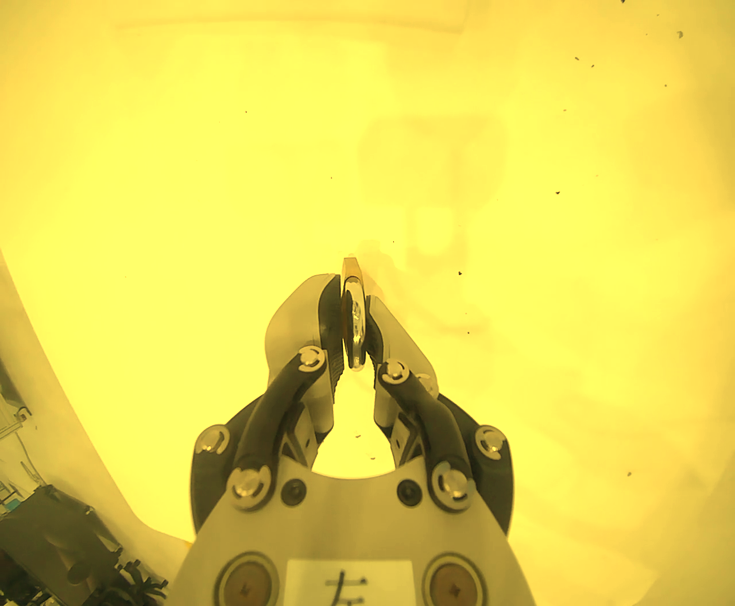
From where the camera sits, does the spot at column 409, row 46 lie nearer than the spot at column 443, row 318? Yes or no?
Yes
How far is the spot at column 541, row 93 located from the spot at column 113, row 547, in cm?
I'd say 490.8 cm.
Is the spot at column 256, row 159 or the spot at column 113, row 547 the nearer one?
The spot at column 256, row 159, I think.
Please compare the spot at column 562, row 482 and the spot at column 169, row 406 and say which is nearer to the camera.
That would be the spot at column 562, row 482.
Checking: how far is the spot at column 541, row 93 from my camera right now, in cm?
11.7 cm or so.
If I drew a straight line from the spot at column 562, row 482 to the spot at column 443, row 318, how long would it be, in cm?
It's about 15.8 cm.
